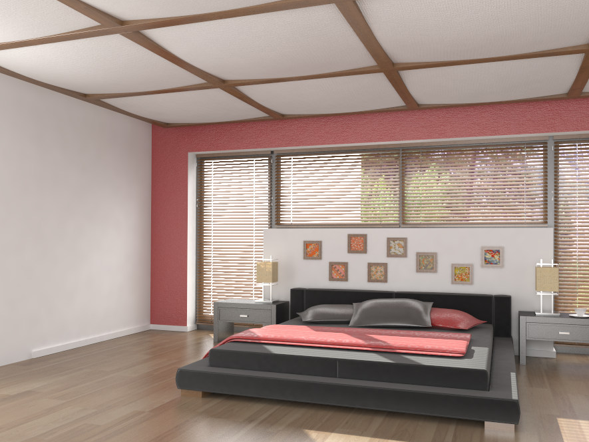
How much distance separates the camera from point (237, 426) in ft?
11.0

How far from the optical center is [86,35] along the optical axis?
3.74 meters

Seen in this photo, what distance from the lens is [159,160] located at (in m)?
7.05

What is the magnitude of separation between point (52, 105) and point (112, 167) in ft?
3.38

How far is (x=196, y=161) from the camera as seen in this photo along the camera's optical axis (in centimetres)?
710

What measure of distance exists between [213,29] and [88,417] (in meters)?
2.47

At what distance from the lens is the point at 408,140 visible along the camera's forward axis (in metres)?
6.08

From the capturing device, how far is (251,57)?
4058mm

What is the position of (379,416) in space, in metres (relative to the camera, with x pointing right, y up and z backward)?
(0.52, -1.19, -3.58)

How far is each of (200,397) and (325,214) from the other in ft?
9.92

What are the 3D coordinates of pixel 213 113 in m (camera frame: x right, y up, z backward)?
(-0.80, 1.06, -5.86)

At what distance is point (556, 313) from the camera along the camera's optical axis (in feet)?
17.1

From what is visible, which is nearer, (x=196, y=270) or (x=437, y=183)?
(x=437, y=183)

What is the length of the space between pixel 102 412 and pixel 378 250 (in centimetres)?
331

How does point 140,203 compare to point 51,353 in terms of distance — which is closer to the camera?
point 51,353

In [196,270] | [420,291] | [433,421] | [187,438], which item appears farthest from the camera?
[196,270]

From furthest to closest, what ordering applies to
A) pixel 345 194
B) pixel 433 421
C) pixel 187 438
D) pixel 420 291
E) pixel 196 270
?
1. pixel 196 270
2. pixel 345 194
3. pixel 420 291
4. pixel 433 421
5. pixel 187 438

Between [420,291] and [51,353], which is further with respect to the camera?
[420,291]

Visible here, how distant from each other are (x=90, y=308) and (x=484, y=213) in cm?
412

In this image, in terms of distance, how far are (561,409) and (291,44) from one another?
2.90 metres

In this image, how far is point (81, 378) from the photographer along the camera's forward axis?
4.48m

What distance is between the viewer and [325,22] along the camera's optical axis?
3538 mm

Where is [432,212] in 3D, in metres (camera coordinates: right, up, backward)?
(1.43, 0.09, -6.15)
